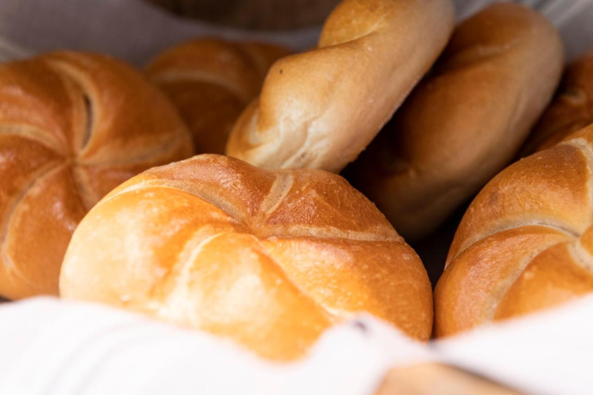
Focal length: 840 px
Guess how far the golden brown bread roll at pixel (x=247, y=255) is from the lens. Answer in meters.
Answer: Around 0.224 m
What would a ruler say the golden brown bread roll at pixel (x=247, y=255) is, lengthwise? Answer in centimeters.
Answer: Around 9.7 cm
